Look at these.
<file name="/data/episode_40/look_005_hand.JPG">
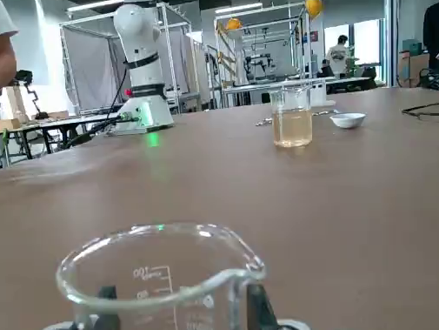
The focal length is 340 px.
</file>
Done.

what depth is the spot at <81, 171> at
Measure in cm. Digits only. 61.8
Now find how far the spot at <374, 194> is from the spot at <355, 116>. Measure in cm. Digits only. 41.9
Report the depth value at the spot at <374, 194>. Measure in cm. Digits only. 33.7
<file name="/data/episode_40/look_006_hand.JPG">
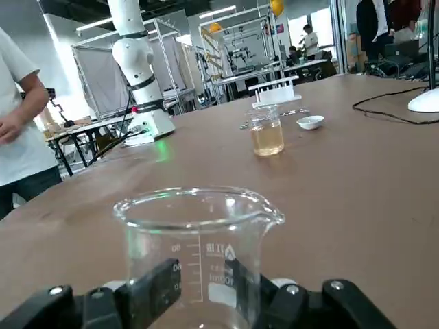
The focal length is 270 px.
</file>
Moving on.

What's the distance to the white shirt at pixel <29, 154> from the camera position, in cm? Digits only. 103.8
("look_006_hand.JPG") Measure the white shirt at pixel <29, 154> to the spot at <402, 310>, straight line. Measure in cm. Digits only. 123.4
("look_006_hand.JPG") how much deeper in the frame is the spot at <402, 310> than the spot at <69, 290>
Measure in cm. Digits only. 8.1
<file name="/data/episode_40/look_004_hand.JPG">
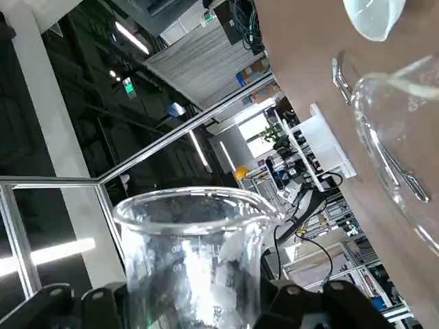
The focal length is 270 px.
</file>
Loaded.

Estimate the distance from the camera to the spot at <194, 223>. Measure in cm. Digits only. 11.4
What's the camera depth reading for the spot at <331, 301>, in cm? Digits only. 11.0
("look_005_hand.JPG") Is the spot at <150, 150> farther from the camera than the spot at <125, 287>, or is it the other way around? spot at <150, 150>
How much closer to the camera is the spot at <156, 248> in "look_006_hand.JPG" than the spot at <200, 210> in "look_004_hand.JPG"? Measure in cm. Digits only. 4.7
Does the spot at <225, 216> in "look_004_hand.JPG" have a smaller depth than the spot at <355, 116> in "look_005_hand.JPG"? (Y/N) Y
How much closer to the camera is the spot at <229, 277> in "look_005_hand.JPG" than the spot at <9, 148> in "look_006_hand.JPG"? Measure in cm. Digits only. 87.3
